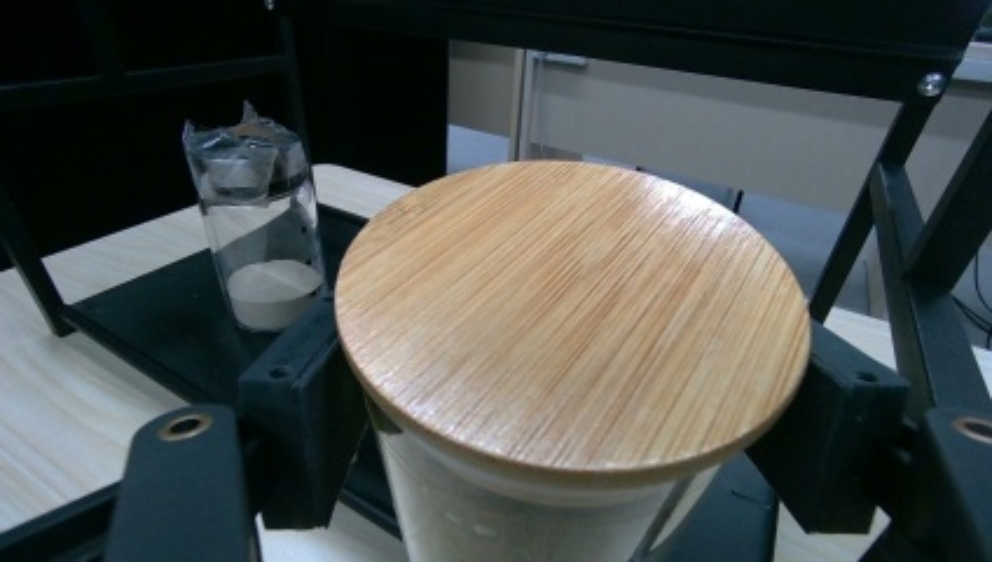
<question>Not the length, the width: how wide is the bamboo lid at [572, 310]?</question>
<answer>About 5.5 cm, judging by the image.</answer>
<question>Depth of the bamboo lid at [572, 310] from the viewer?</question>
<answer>Roughly 6.0 cm.</answer>
